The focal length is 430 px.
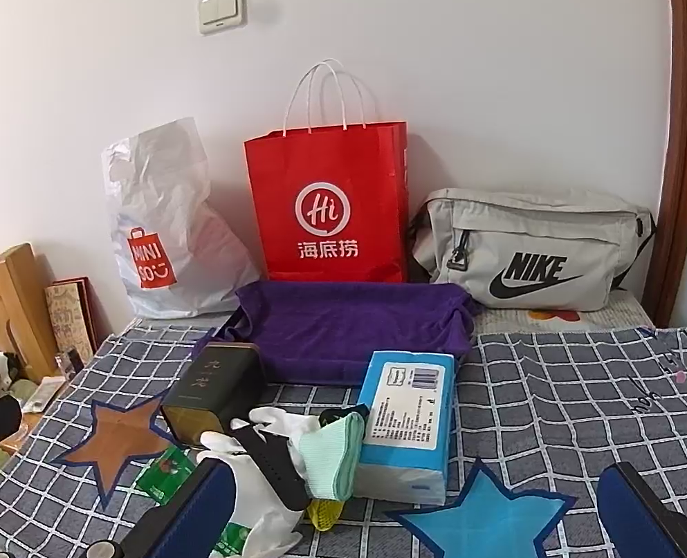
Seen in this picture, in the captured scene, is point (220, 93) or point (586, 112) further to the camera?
point (220, 93)

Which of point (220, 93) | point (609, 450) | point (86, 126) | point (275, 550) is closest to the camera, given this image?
point (275, 550)

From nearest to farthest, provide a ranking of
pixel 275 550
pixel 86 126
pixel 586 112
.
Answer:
1. pixel 275 550
2. pixel 586 112
3. pixel 86 126

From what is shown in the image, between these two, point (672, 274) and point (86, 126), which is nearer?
point (672, 274)

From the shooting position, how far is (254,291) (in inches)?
26.97

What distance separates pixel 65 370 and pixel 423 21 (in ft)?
3.44

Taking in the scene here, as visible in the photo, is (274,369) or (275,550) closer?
(275,550)

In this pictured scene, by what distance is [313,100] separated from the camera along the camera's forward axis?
0.69 meters

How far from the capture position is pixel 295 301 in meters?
0.69

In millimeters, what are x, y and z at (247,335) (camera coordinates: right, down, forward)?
(-142, 79, 610)

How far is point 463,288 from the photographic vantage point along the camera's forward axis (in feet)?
2.02

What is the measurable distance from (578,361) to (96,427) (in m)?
0.65

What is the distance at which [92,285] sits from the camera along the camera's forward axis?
94.5 cm

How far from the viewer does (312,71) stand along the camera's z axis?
26.31 inches

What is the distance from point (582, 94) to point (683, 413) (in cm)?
53.4

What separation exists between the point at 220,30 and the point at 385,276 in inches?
21.35

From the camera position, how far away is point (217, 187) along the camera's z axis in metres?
0.78

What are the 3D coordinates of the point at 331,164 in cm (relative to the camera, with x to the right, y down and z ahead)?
(-2.2, -16.8, 60.8)

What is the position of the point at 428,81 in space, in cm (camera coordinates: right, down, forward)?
(12.6, -33.2, 64.4)

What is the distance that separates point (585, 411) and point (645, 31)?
66.0 centimetres

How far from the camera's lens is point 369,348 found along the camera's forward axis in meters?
0.56

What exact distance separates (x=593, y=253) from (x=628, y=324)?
0.13m

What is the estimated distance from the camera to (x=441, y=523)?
31.1 centimetres
